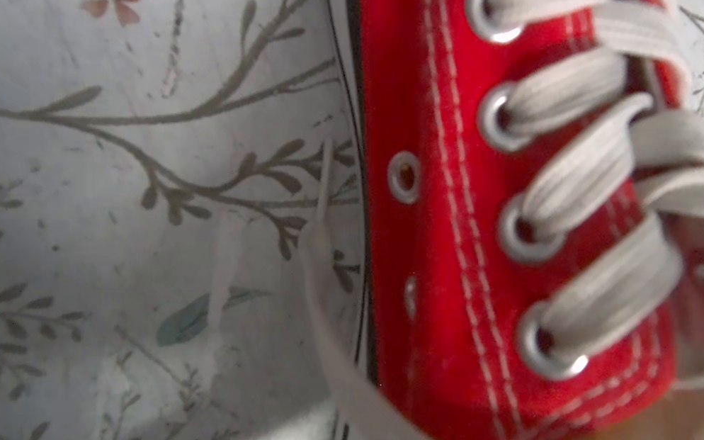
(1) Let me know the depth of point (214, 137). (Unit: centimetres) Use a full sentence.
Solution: From the viewpoint of this photo, point (214, 137) is 10.9 centimetres away.
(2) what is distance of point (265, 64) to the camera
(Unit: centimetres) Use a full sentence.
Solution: The range from the camera to point (265, 64) is 11.0 centimetres.
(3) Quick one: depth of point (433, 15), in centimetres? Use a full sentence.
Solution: Point (433, 15) is at a depth of 8.6 centimetres.
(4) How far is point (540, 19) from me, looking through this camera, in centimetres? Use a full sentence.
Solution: The picture puts point (540, 19) at a depth of 7.9 centimetres.
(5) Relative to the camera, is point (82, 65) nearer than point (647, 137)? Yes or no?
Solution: no
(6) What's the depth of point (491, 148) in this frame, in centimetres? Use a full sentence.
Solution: Looking through the camera, point (491, 148) is about 8.2 centimetres away.
